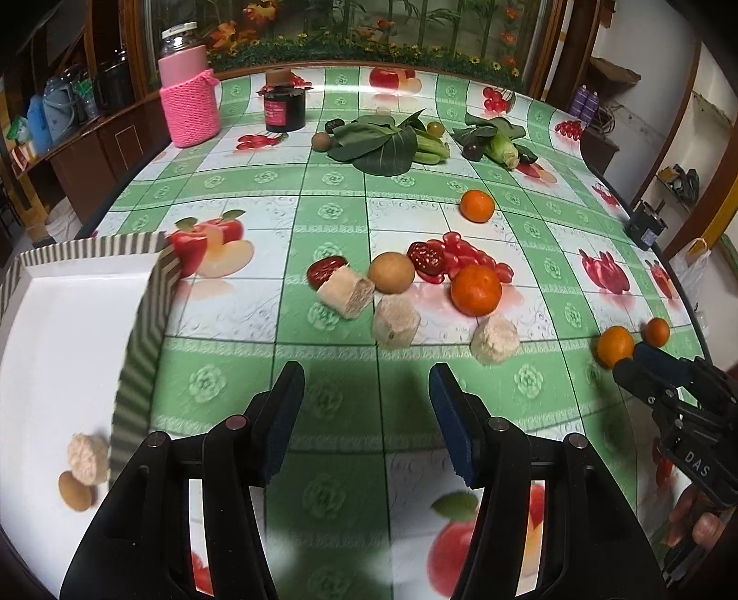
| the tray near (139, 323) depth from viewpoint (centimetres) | 11.4 |
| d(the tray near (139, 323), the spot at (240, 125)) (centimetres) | 36.3 |
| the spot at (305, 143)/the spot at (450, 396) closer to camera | spot at (450, 396) |
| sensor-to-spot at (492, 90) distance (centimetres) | 37.6 |
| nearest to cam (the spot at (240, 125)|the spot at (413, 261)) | spot at (413, 261) |
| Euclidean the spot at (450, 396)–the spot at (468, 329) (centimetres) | 8.8 |
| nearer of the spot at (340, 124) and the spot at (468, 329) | spot at (468, 329) |
